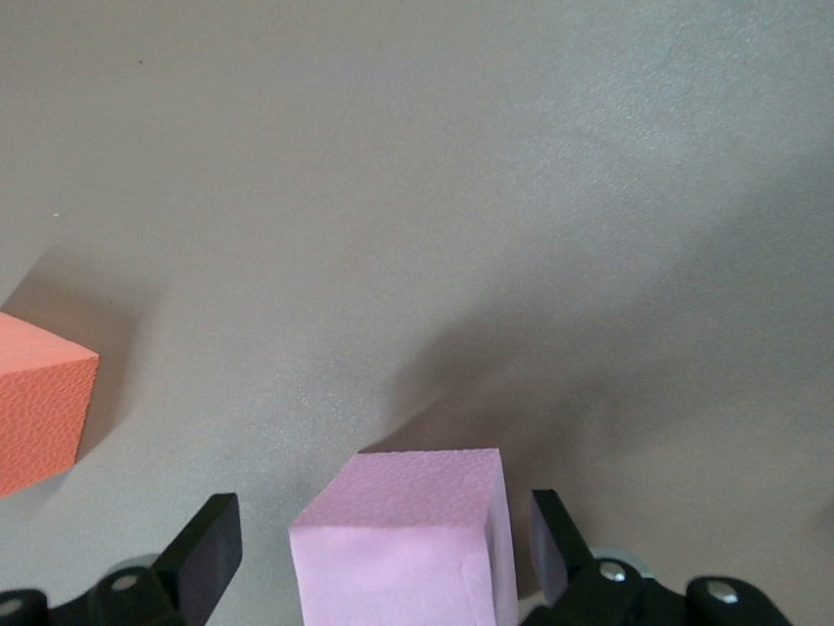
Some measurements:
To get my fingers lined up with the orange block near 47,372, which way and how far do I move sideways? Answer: left by 0.136 meters
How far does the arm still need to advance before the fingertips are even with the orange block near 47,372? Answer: 0.039 meters
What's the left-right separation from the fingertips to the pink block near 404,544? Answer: right by 0.006 meters
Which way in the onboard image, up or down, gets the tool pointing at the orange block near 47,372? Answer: up
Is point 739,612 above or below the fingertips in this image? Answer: below
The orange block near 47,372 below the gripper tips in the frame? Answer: no
